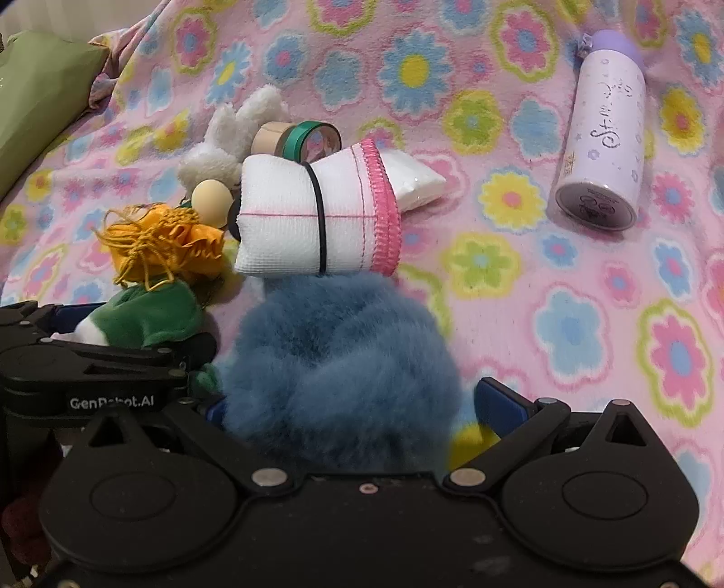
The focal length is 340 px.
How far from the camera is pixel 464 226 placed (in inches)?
8.56

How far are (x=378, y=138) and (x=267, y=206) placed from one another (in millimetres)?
165

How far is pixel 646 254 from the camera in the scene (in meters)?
0.18

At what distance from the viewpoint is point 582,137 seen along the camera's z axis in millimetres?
180

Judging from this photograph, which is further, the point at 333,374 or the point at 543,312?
the point at 543,312

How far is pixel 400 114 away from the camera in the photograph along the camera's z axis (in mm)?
259

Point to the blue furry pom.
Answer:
[340,362]

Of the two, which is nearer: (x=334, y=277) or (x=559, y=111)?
(x=334, y=277)

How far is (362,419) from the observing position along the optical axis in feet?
0.31

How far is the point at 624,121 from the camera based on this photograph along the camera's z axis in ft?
0.53

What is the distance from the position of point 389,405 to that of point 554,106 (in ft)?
0.91

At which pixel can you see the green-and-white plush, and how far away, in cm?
[145, 317], 13.4 cm

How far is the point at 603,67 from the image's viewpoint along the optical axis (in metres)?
0.17

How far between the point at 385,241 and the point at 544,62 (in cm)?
23.7

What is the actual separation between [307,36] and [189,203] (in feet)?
0.60

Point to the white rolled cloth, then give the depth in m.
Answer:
(308, 222), 0.149 m

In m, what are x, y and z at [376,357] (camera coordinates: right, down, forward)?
(0.002, 0.018, 0.106)

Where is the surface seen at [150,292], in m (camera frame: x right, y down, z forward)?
(-0.109, -0.004, 0.142)

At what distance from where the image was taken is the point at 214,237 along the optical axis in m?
0.16

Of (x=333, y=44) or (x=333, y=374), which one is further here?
(x=333, y=44)
